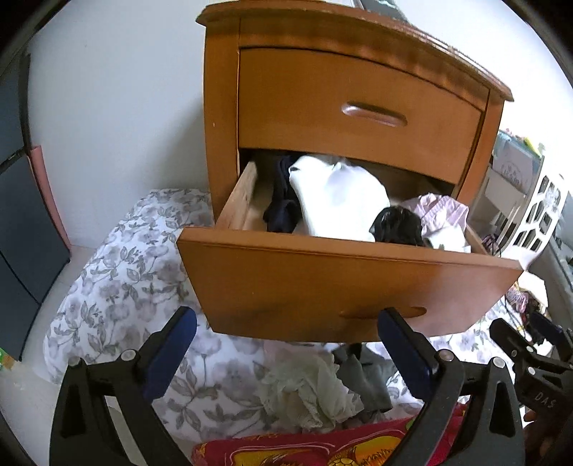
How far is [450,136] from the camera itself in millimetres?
240

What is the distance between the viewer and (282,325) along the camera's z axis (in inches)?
8.61

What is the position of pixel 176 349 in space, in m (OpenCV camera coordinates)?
(-0.049, 0.046, 0.082)

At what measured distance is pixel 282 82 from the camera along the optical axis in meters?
0.226

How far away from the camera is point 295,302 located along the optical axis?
18.7cm

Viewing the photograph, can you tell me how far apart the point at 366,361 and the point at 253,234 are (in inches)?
11.87

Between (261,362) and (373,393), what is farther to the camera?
(261,362)

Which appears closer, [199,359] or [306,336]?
[306,336]

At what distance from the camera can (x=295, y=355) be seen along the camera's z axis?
34.4cm

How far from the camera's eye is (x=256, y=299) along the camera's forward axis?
0.614 ft

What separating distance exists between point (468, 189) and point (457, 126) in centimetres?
12.1

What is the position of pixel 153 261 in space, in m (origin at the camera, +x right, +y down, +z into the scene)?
(-0.326, 0.037, 0.472)

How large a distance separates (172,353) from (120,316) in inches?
16.46

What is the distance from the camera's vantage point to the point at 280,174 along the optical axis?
0.282m

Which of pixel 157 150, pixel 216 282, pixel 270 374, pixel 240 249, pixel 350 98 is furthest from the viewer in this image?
pixel 157 150

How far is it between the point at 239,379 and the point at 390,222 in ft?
1.089

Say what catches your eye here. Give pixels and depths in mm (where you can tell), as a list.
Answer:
- open drawer (343,283): 167 mm
- pale lace underwear (307,390)

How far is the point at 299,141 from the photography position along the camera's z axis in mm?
283
